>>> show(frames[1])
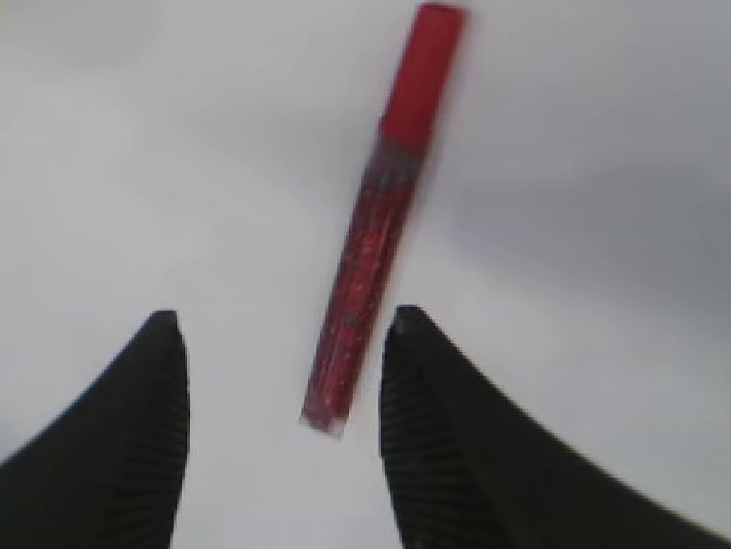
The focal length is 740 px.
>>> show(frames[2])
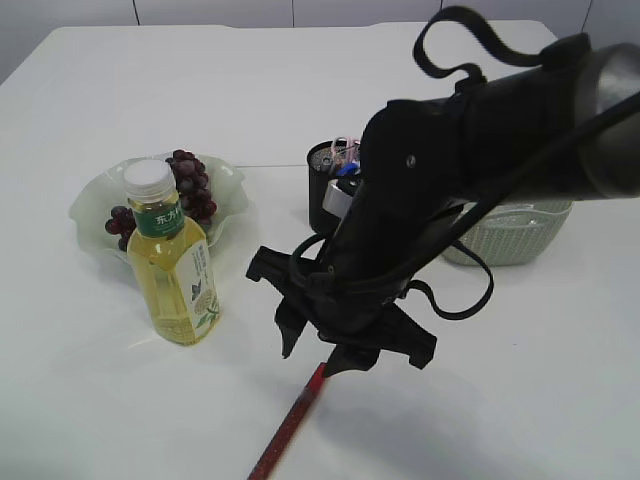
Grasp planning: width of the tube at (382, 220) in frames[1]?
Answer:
~1.4 cm
